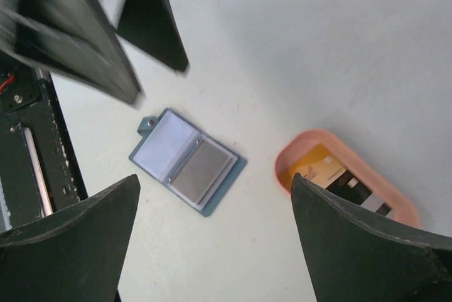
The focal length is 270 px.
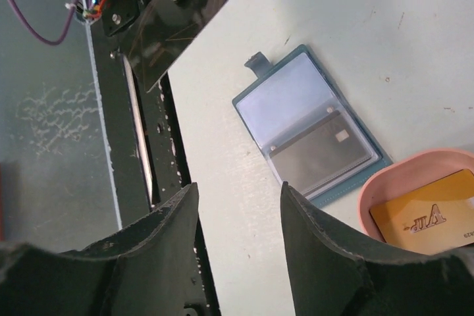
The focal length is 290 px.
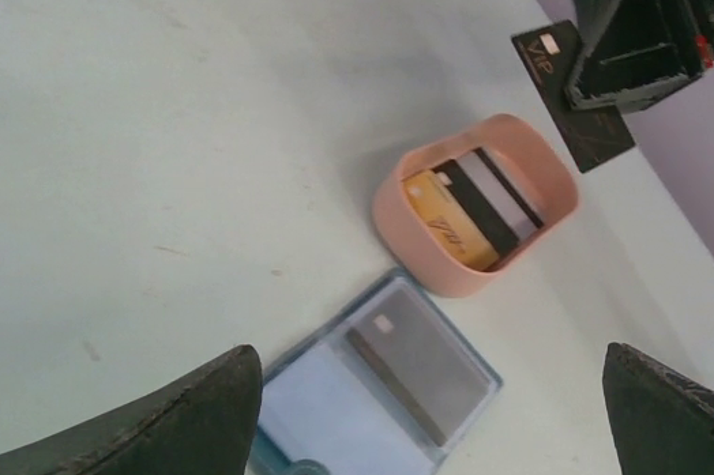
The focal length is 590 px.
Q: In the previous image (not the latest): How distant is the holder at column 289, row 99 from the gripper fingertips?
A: 18.1 cm.
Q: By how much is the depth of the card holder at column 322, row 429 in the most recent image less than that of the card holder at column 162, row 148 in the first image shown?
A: 12.5 cm.
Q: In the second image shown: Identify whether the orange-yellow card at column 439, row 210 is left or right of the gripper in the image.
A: Right.
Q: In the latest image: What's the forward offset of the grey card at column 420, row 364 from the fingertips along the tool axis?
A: 10.5 cm.
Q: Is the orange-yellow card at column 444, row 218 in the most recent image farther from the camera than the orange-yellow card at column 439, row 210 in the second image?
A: Yes.
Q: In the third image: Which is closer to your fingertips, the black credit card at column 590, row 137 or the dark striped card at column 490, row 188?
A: The black credit card.
